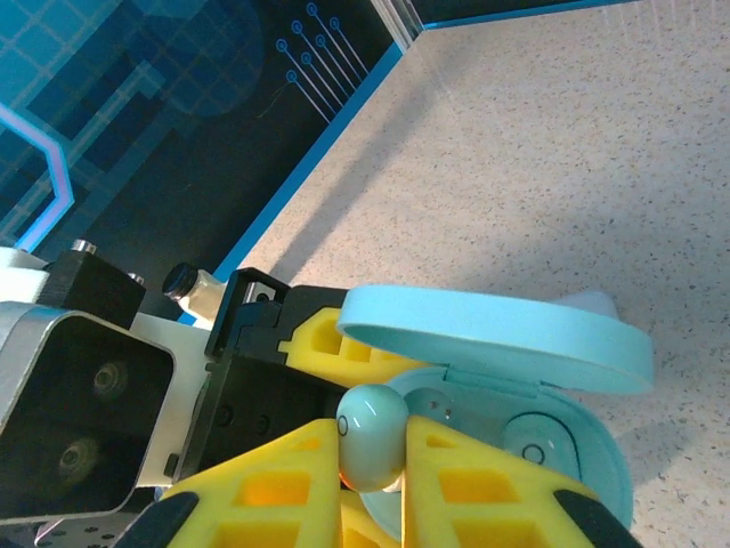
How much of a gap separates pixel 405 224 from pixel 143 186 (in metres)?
0.36

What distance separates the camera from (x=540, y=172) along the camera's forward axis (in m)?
0.42

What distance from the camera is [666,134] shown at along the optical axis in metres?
0.36

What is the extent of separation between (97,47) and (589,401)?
24.53 inches

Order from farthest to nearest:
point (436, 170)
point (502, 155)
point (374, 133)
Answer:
1. point (374, 133)
2. point (436, 170)
3. point (502, 155)

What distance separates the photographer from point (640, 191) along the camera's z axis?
1.147 ft

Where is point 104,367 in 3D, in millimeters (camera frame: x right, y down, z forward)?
(-60, 20, 102)

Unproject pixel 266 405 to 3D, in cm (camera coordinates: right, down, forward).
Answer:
(-3.3, 4.2, 14.7)

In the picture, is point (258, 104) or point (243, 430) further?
point (258, 104)

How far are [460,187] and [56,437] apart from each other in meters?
0.43

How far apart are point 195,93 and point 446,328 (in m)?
0.63

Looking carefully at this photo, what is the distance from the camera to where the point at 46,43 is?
49.0cm

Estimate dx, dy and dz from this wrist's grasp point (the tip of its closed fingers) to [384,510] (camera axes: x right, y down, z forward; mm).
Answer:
(3, 17, 6)

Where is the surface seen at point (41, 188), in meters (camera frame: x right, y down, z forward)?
(-0.387, -0.107, 0.526)

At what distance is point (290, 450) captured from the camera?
76 mm

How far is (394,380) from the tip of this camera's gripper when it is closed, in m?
0.02

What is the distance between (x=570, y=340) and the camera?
0.07 metres

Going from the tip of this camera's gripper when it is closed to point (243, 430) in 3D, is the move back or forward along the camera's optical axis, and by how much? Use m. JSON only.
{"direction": "forward", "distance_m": 0.048}

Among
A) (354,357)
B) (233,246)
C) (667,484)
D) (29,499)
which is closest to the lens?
(29,499)

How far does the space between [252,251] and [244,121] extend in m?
0.19

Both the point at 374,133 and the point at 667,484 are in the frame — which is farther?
the point at 374,133

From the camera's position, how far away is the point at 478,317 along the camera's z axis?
0.07 m

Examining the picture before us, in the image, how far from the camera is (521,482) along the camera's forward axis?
0.07m

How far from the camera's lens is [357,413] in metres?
0.08

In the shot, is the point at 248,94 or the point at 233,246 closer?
the point at 248,94

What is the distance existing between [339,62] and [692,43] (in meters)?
0.48

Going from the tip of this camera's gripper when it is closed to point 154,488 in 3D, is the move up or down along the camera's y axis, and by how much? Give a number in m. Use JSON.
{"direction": "down", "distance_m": 0.038}
